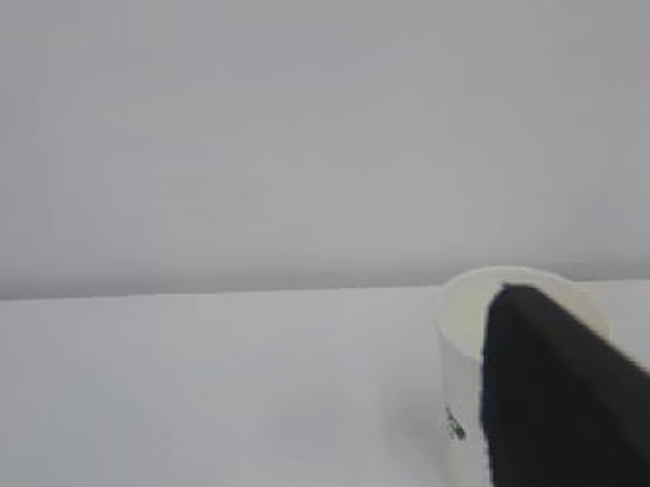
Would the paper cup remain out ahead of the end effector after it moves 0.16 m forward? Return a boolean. True
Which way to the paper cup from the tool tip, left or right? The side of the gripper that the paper cup is on is the right.
